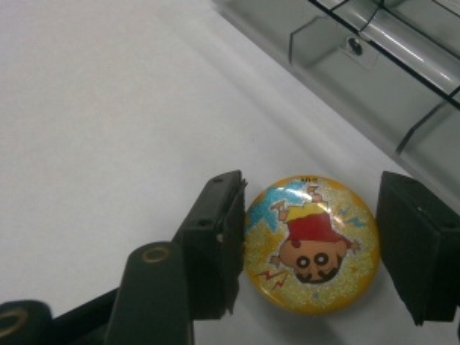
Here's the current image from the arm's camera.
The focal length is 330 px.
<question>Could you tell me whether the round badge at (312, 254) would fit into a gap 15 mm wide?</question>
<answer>No</answer>
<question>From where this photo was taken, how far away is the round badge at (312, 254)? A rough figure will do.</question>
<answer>That's 85 mm.</answer>
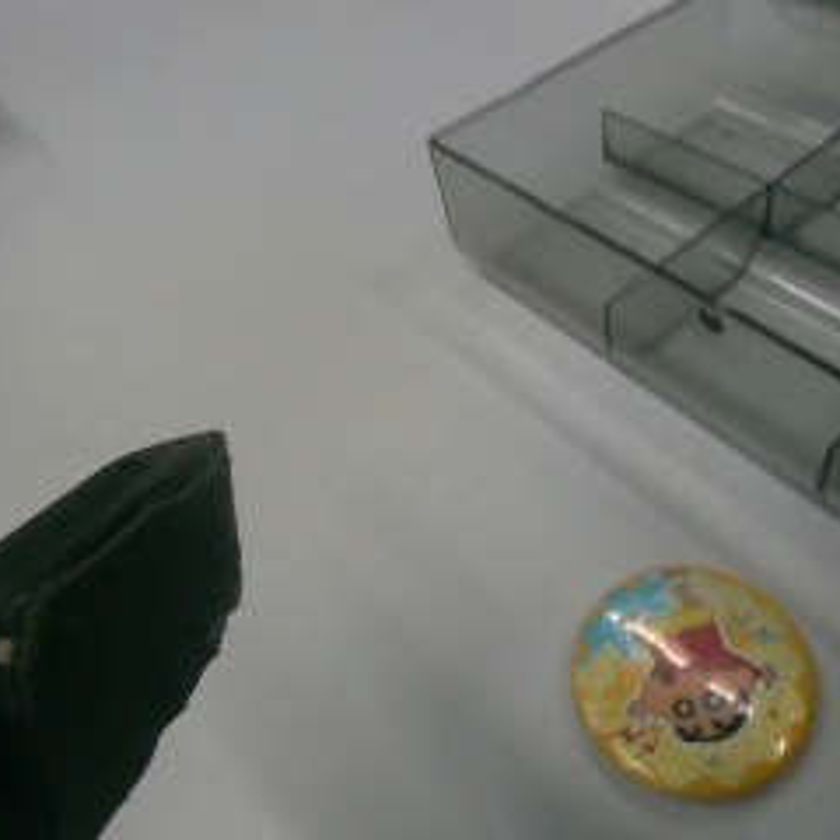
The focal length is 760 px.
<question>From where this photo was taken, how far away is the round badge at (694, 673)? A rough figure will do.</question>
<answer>That's 140 mm.</answer>
